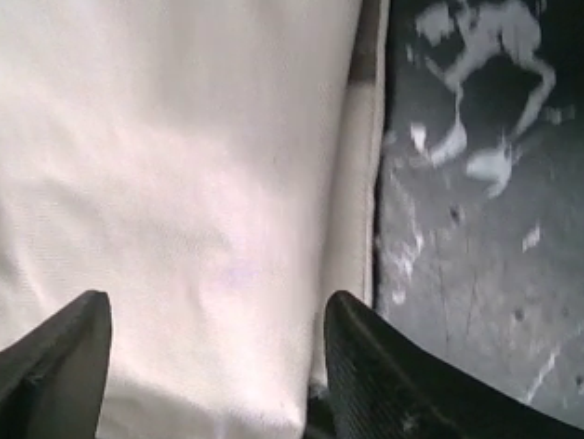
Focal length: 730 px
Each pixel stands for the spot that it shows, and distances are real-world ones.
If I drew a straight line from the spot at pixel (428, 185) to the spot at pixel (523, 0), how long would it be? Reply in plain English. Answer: Just about 4.7 cm.
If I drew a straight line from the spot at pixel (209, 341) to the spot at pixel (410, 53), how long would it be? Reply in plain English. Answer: Just about 9.7 cm.
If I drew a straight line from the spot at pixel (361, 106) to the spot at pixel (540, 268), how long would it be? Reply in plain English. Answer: Just about 5.6 cm.
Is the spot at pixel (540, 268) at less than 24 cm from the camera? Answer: Yes
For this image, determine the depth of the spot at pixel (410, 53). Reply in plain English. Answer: Its depth is about 16.1 cm.
